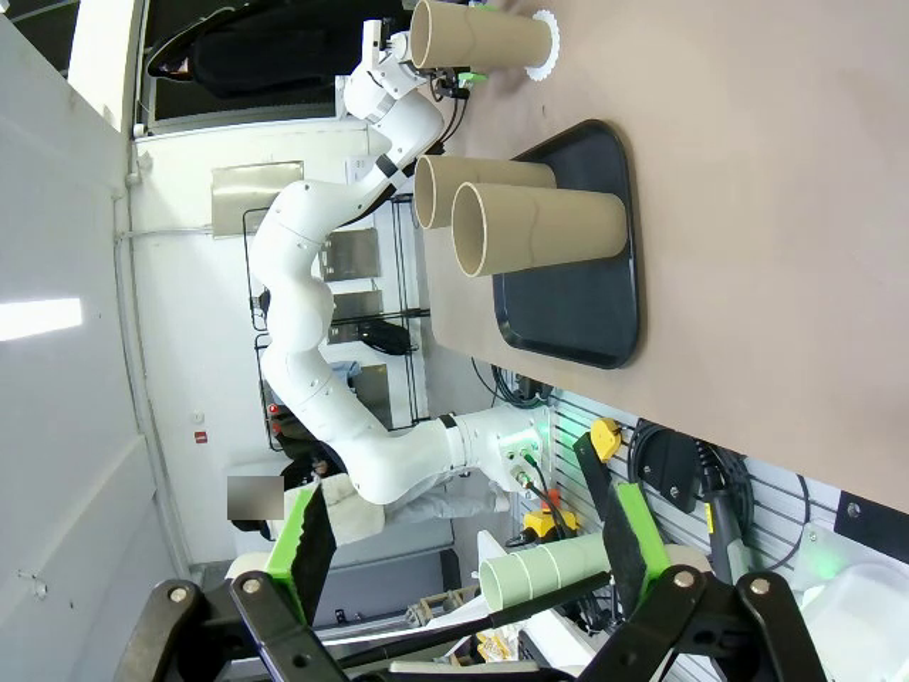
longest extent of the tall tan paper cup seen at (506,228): 16.9 cm.
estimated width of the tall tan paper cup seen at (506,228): 7.2 cm.
